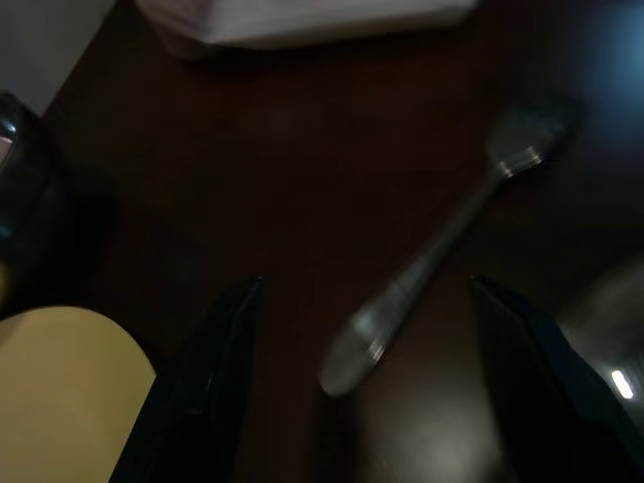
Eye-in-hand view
quick q: pixel column 108, row 265 farther from cam than pixel column 556, row 119? (Y/N)
Y
Compare the depth of the fork near column 443, row 253 and pixel column 87, row 60; which is closer to the camera?
The fork near column 443, row 253
Compute the depth of pixel column 573, row 111 in camera coordinates. No need to be exact.
Around 17 cm
I'm wondering how far pixel column 132, row 264 is from the fork near column 443, row 253. No need to be exact.
Around 17 cm
In this picture, how far from the camera is pixel column 391, row 33? No need to be exact.
Around 25 cm
Pixel column 132, row 264: more than 48 cm from the lens or not? (Y/N)
N
Is pixel column 388, row 366 nearer than 29 cm to the camera or not? (Y/N)
Y
